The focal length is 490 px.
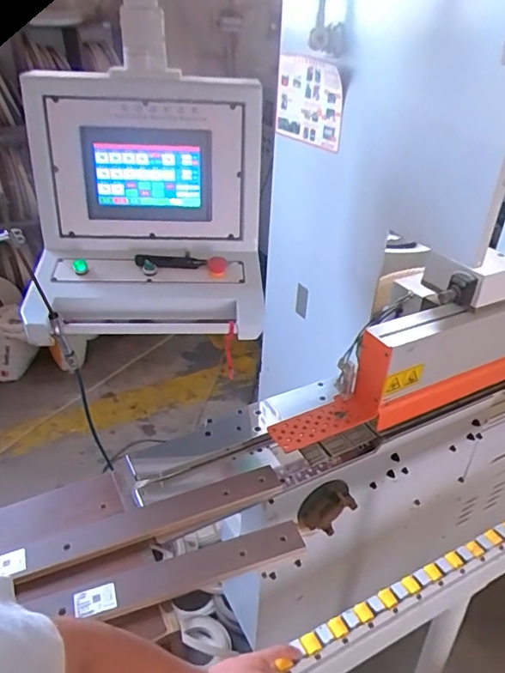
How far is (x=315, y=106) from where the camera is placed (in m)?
1.263

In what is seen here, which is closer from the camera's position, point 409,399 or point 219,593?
point 409,399

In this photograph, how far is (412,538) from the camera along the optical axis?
139.8 cm

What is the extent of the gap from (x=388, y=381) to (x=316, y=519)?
0.338m

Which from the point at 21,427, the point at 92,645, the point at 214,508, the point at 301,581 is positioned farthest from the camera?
the point at 21,427

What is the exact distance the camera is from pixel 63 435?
2481mm

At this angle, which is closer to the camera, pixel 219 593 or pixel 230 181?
pixel 230 181

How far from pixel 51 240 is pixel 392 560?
1.231m

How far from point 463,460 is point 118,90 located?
4.285 feet

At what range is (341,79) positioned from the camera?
1.130m

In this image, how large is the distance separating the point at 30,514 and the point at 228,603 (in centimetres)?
98.9

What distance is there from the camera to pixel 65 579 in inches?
31.63

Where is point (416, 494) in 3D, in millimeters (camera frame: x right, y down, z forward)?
(434, 418, 1302)

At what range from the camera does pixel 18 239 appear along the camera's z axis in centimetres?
82.0

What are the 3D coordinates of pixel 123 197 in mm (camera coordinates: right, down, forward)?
(-302, -324, 1149)

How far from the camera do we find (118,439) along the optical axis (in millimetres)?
2360

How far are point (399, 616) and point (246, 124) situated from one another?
999mm

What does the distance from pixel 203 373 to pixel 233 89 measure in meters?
1.874

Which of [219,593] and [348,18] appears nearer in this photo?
[348,18]

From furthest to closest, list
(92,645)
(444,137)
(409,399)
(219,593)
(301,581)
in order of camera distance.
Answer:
(219,593)
(444,137)
(301,581)
(409,399)
(92,645)

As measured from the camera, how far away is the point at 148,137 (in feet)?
3.943

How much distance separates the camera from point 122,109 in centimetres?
114.7

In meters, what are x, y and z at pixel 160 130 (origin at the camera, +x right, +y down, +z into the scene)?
(-0.222, -0.494, 1.179)
